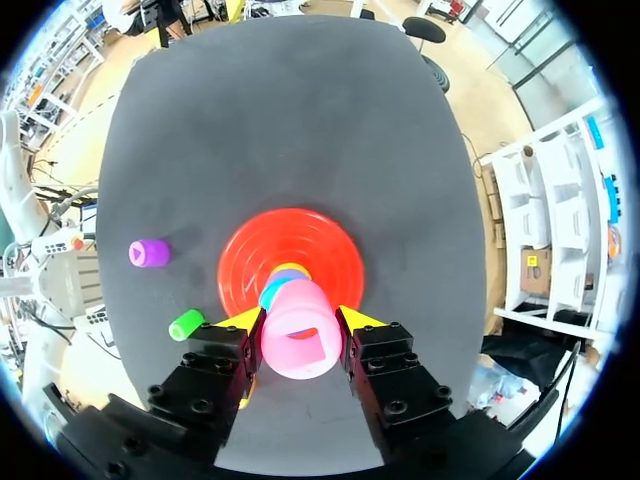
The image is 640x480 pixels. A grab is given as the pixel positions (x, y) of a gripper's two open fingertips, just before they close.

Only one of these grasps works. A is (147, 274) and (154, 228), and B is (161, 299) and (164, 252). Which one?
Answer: A

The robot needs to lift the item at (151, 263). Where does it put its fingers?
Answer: [[151, 232], [153, 274]]

